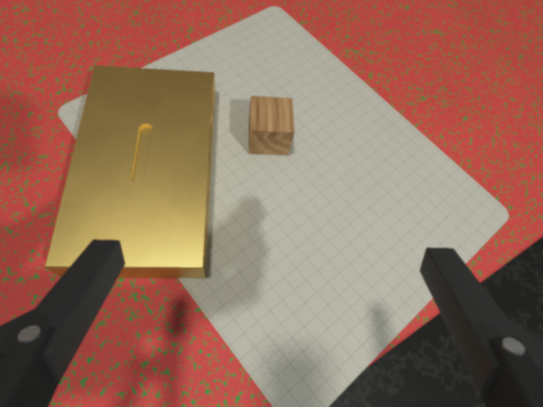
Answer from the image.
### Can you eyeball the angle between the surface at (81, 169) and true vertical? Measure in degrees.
Approximately 90°

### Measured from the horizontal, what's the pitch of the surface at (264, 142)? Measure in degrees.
Approximately 90°

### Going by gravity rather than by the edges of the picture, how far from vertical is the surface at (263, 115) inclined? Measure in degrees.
Approximately 90°

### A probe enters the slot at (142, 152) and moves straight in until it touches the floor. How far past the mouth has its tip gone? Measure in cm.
Approximately 0.4 cm

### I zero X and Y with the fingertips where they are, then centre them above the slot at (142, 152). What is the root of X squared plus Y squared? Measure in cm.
Approximately 11.9 cm

